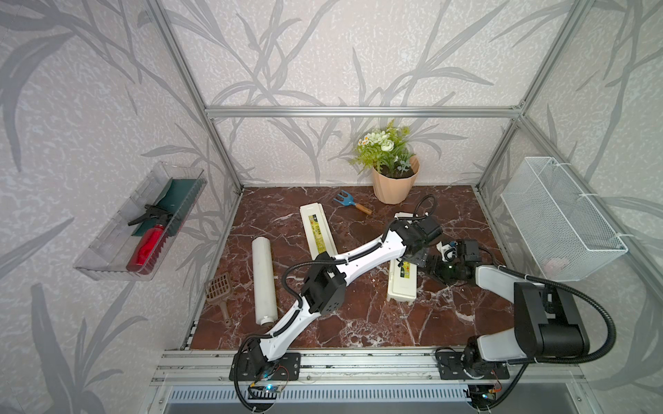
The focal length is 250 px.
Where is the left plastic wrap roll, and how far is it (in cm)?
(264, 279), 88.3 cm
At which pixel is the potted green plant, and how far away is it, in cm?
(395, 174), 111.1 cm
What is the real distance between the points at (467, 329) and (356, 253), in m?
0.524
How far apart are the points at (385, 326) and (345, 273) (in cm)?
39.3
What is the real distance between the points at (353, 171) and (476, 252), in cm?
65.6
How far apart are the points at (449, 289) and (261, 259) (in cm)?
68.7
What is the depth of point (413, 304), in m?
0.871
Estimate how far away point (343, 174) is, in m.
1.226
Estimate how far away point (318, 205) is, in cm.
104.2
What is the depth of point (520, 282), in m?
0.490
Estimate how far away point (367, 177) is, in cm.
124.7
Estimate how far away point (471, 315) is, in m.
0.849
